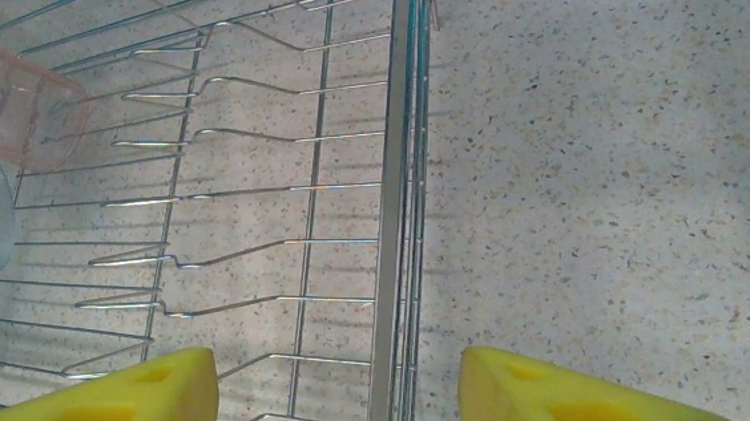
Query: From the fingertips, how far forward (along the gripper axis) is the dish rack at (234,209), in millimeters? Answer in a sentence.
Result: Along the gripper's pointing direction, the dish rack at (234,209) lies ahead of the fingertips by 239 millimeters.
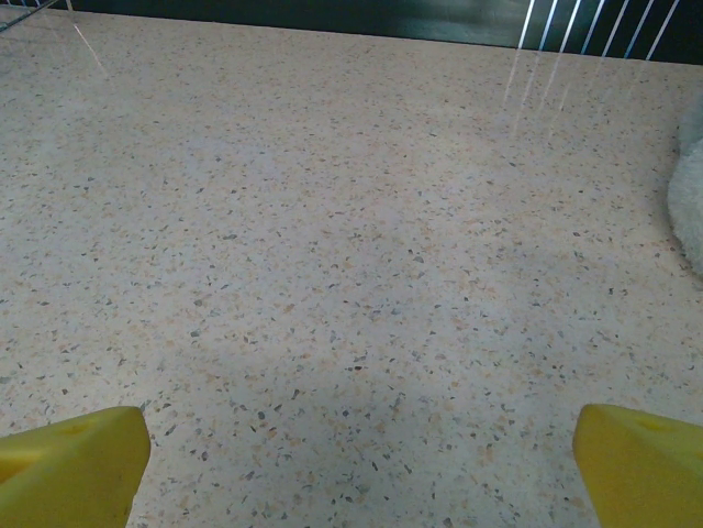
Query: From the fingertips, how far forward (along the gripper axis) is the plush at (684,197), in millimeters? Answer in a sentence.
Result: Along the gripper's pointing direction, the plush at (684,197) lies ahead of the fingertips by 144 millimeters.
